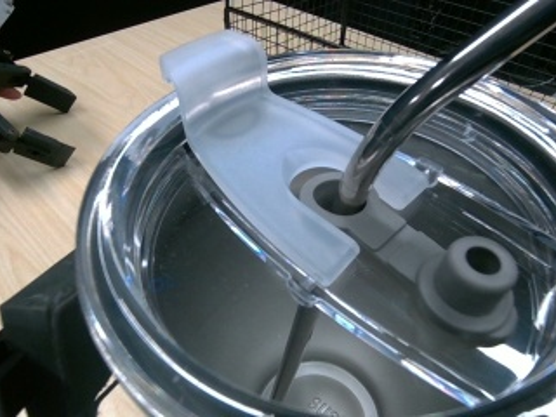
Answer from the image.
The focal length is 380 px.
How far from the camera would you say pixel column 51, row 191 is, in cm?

32.6 centimetres

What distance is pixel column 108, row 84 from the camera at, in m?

0.453 metres

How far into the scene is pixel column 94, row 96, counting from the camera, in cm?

43.3 centimetres

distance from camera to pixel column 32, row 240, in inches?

11.4 inches

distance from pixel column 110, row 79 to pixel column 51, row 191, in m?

0.196 metres

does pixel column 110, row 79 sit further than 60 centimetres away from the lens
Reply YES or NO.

NO

